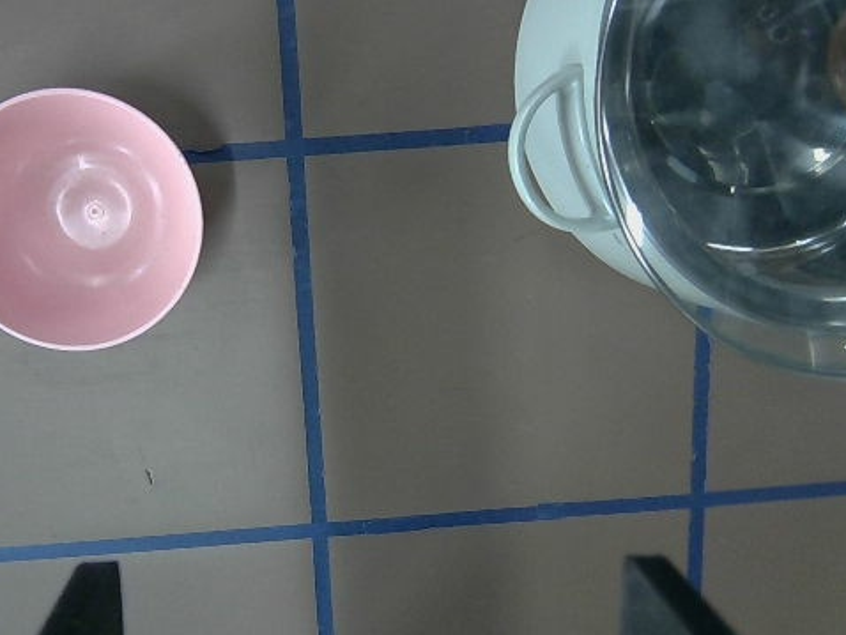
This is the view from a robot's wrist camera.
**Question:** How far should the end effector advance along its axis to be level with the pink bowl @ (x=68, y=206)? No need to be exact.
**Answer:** 31 centimeters

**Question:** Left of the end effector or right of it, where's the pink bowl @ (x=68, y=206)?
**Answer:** Left

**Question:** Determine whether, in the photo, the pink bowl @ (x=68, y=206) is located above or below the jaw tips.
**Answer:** Above

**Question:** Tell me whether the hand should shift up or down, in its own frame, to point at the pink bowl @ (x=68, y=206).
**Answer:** Up

